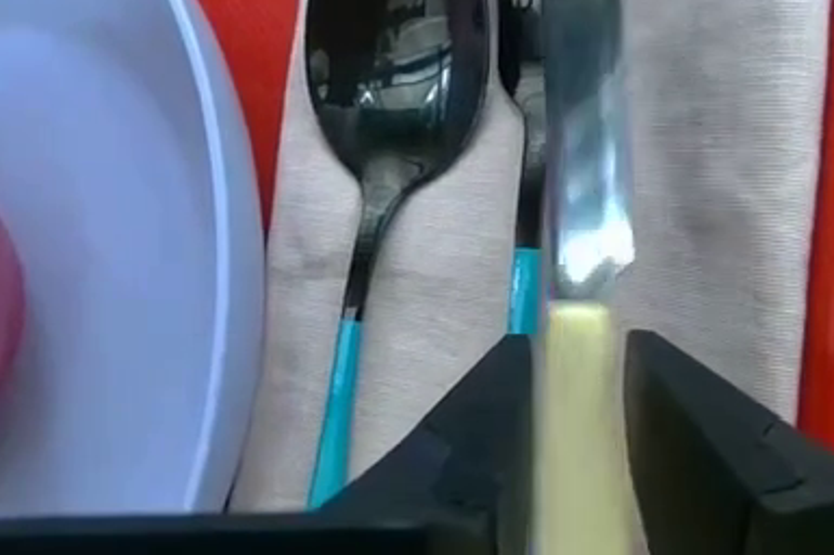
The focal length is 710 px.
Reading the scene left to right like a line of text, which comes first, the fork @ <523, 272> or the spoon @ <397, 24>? the spoon
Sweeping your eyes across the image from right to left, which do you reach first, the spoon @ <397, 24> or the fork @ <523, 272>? the fork
